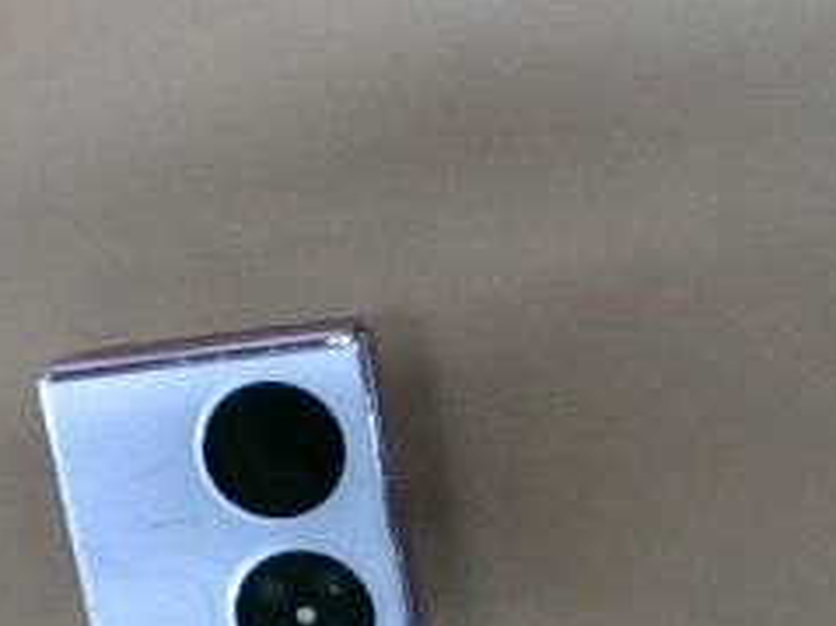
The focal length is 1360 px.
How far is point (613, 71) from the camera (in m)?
0.288
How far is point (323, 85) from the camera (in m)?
0.297
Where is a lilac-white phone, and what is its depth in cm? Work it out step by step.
Position in the image: (229, 519)
Opposite edges: (74, 548), (388, 498)
Span in the image = √((388 - 74)² + (548 - 498)²) = 318 px
True span ≈ 7.3 cm
Distance = focal length · true span / span in the image = 1360 · 7.3 / 318 = 31.2 cm
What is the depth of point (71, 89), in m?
0.304
